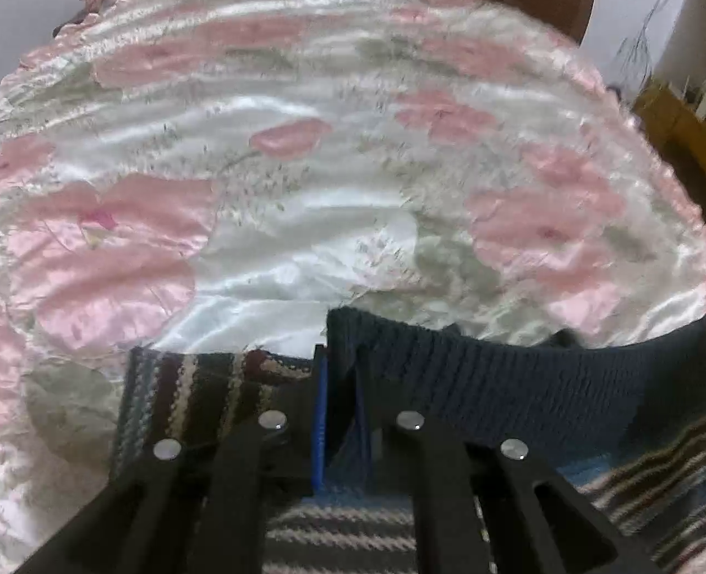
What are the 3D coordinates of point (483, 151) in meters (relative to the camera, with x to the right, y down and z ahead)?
(0.176, -0.178, 0.400)

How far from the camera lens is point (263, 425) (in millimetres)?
78

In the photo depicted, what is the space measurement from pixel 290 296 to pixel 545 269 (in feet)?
0.84

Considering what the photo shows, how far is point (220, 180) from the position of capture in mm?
270

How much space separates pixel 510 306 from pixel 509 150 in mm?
271

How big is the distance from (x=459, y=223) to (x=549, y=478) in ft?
0.94

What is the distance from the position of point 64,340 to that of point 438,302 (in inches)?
10.99

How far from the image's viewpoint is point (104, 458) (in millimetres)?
139

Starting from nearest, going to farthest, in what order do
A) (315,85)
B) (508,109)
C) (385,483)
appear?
1. (385,483)
2. (315,85)
3. (508,109)

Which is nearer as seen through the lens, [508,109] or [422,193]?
[422,193]

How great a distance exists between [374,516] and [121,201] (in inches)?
11.88

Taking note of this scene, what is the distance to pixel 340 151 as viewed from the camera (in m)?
0.33

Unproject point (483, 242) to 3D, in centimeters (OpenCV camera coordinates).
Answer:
(12.7, -4.2, 30.9)

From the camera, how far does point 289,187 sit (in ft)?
0.93

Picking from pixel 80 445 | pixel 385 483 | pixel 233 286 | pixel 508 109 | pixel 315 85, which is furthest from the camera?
pixel 508 109

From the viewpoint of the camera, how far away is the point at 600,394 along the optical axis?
14.6cm

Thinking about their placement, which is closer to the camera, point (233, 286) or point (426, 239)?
point (233, 286)

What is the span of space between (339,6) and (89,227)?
753 millimetres

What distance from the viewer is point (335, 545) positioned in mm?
146

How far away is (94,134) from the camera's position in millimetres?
265

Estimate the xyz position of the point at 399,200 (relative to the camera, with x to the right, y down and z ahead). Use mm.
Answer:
(44, -81, 308)

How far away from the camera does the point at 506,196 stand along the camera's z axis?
0.36 metres

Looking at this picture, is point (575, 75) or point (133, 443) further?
point (575, 75)
